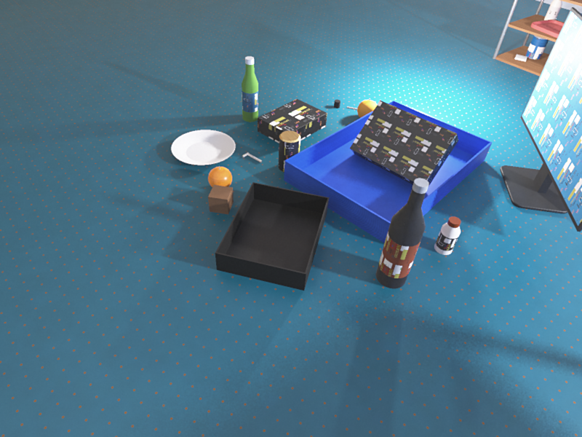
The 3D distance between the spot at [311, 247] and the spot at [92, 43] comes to 167 cm.
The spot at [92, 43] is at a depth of 208 cm.
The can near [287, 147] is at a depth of 131 cm.
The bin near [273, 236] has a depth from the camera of 116 cm.
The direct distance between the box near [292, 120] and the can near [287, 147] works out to 24 cm.
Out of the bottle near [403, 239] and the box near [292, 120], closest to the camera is the bottle.
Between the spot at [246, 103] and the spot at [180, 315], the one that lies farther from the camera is the spot at [246, 103].
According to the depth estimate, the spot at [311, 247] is 114 cm from the camera.
